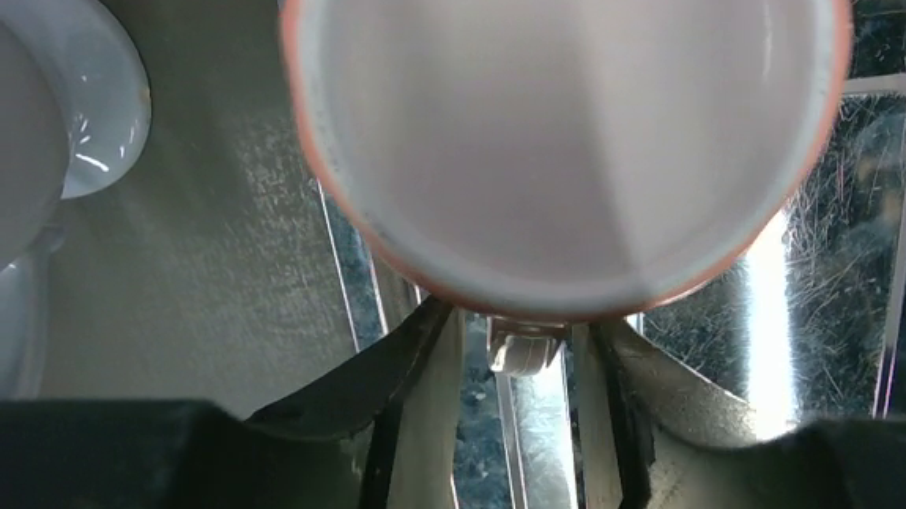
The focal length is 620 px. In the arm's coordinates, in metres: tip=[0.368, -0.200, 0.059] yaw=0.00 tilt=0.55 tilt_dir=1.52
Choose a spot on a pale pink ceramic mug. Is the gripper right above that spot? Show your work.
Pale pink ceramic mug: at (569, 52)
Going straight down, the gripper lands at: (516, 299)
Error right in the picture: about 0.006 m
Error up in the picture: about 0.060 m
Picture right, in the arm's axes = (cos(yaw), sin(yaw)) = (cos(0.00), sin(0.00)) = (1.000, 0.000)
Picture up, in the arm's axes = (-sin(yaw), cos(yaw)) = (0.000, 1.000)
Move = error right * picture right + error up * picture up = 0.006 * (1.000, 0.000) + 0.060 * (0.000, 1.000) = (0.006, 0.060) m
Goal = tip + move = (0.368, -0.200) + (0.006, 0.060) = (0.374, -0.140) m
Distance to move = sqrt(0.006^2 + 0.060^2) = 0.060 m
Lined up (within 0.02 m)? 0.060 >= 0.02, so no
